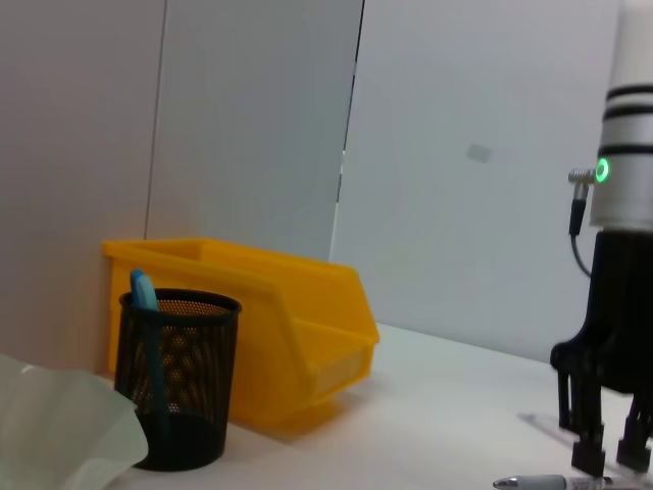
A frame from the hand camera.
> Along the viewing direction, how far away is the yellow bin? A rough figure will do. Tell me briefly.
0.47 metres.
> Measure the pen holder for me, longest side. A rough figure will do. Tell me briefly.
around 0.13 metres
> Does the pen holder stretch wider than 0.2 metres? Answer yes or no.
no
